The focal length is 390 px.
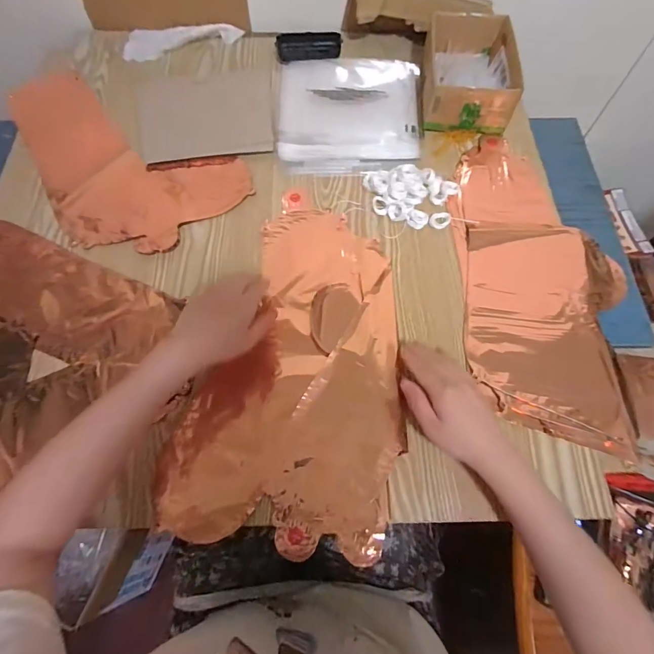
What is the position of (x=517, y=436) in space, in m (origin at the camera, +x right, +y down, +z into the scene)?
(0.206, 0.118, 0.427)

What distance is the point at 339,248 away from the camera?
1.706 feet

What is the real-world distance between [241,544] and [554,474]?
0.375 metres

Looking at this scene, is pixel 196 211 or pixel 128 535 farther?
pixel 128 535

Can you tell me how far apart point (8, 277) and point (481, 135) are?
0.689m

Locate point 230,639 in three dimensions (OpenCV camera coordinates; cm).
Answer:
(-8.7, 28.0, 35.2)

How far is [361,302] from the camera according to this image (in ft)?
1.581

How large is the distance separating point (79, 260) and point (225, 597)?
464 millimetres

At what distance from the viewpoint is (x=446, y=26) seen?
2.041 ft

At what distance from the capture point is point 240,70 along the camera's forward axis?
669 millimetres

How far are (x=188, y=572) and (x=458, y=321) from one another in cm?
46.8

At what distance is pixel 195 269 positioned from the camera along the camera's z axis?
0.516 metres

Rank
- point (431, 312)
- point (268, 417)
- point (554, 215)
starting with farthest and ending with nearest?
1. point (554, 215)
2. point (431, 312)
3. point (268, 417)

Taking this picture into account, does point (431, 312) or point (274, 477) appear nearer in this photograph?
point (274, 477)

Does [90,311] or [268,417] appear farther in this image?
[90,311]

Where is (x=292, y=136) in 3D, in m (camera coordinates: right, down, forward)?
(-0.052, -0.287, 0.591)

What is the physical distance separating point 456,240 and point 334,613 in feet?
1.563

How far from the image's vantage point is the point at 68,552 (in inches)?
31.07

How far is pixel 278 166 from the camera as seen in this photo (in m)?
0.572

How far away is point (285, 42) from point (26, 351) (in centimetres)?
62.0

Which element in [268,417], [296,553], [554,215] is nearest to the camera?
[296,553]

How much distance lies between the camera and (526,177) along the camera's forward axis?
56.5 cm

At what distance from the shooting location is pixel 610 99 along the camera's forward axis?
861 mm
